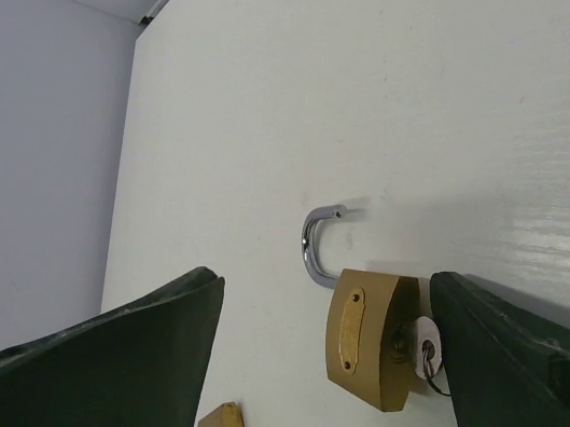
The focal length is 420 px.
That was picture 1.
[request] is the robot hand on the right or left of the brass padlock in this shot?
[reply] Left.
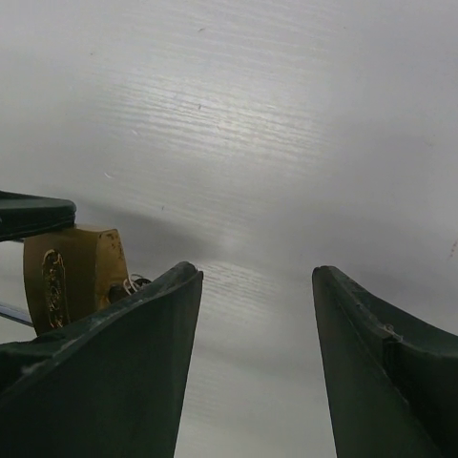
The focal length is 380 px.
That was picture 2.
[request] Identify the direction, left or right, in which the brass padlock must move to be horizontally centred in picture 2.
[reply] Right.
